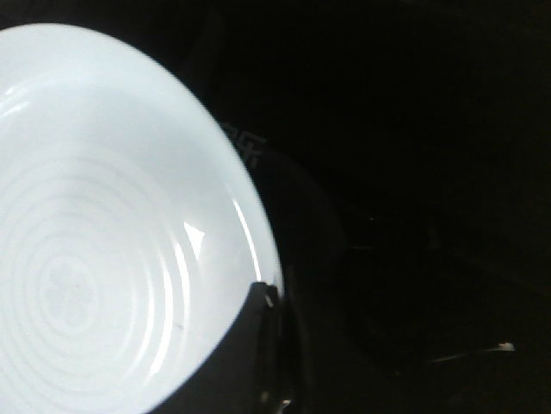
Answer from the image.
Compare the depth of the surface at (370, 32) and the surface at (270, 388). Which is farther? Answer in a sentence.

Checking the surface at (370, 32) against the surface at (270, 388), the farther from the camera turns out to be the surface at (370, 32).

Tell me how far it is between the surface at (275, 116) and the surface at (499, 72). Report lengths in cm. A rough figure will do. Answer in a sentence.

The Euclidean distance from the surface at (275, 116) to the surface at (499, 72) measures 10 cm.

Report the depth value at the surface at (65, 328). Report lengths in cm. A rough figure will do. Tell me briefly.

The surface at (65, 328) is at a depth of 13 cm.

